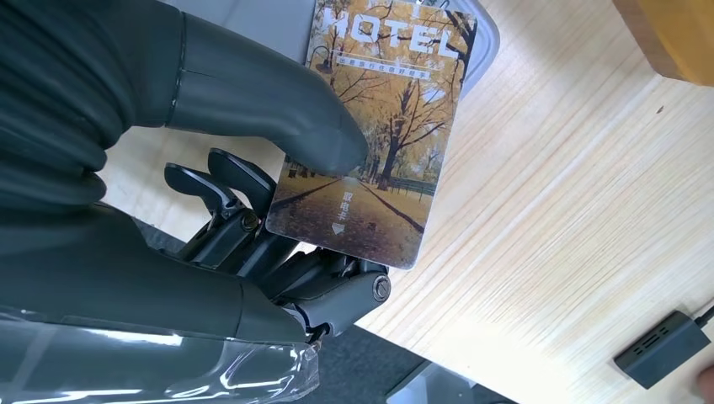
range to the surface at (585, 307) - 27.7 cm.
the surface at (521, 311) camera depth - 26.6 cm.
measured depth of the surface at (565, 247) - 24.7 cm.
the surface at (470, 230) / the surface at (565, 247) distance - 7.5 cm.
